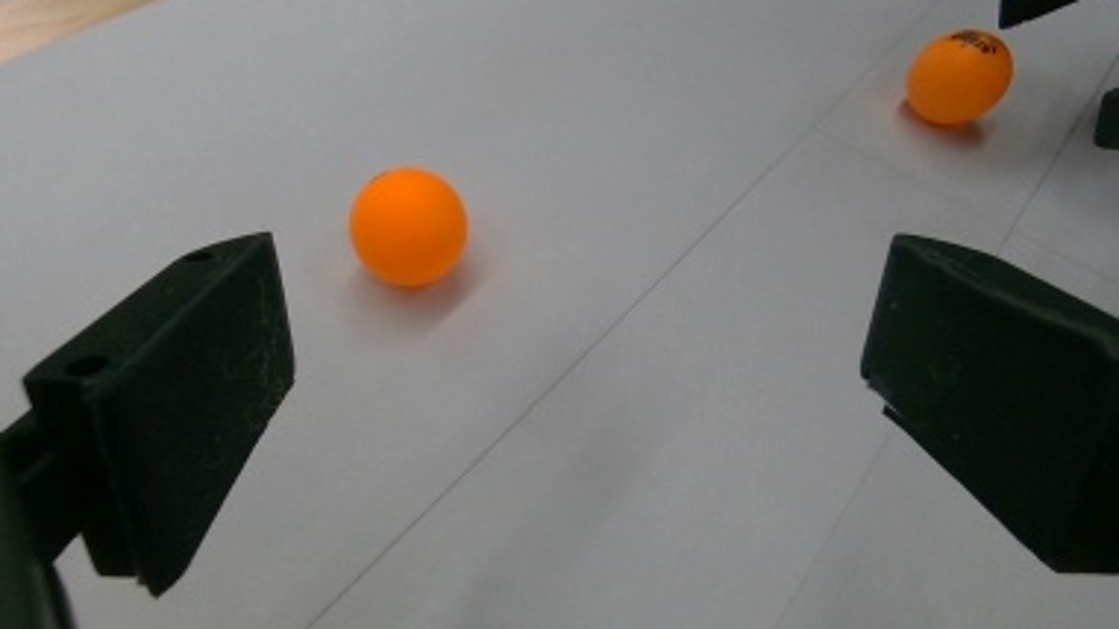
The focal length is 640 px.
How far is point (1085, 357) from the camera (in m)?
0.062
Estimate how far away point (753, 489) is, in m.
0.190
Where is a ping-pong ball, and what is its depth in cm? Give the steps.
Location: (409, 218)
Opposite edges: (367, 185), (452, 270)
Size in pixels = √((452 − 367)² + (270 − 185)²) = 120 px
Real size ≈ 3.9 cm
Depth = focal length × real size / size in pixels = 640 × 3.9 / 120 = 20.8 cm
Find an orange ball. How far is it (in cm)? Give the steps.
Location: (964, 66)
Opposite edges: (928, 46), (991, 108)
Size in pixels = √((991 − 928)² + (108 − 46)²) = 88 px
Real size ≈ 3.9 cm
Depth = focal length × real size / size in pixels = 640 × 3.9 / 88 = 28.4 cm
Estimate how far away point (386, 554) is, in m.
0.173
